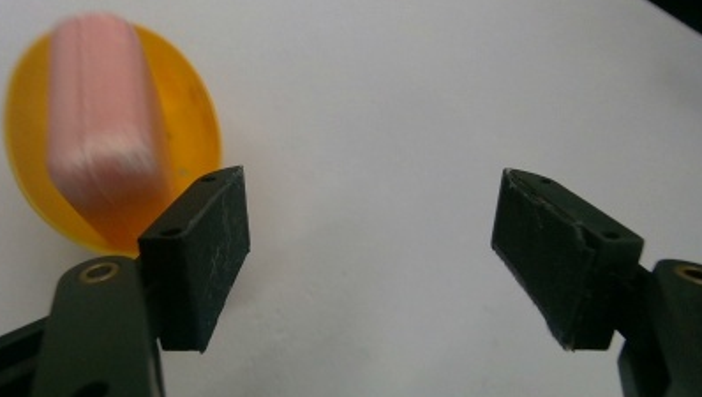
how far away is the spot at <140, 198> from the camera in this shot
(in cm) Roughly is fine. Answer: 12 cm
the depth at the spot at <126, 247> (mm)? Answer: 139 mm
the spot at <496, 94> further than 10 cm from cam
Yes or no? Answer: yes
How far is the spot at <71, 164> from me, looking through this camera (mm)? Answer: 109 mm
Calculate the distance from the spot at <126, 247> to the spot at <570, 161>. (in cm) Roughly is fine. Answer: 28 cm
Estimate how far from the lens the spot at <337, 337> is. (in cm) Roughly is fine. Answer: 17 cm
